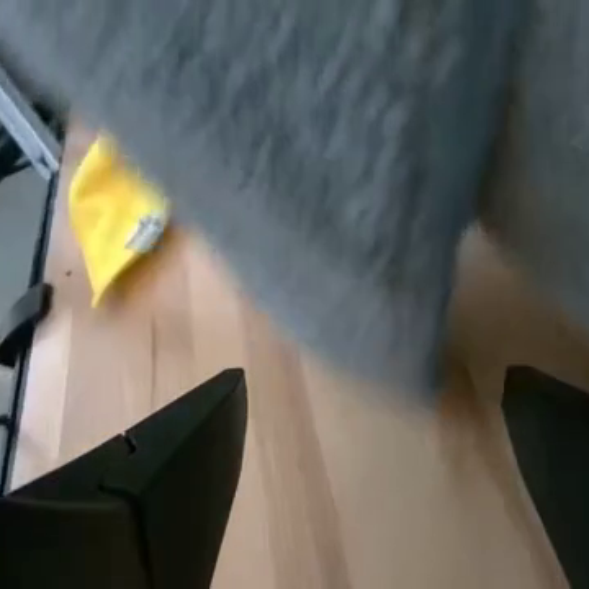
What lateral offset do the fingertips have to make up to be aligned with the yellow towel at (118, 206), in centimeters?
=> left by 11.8cm
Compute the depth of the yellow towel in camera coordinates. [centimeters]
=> about 27.9cm
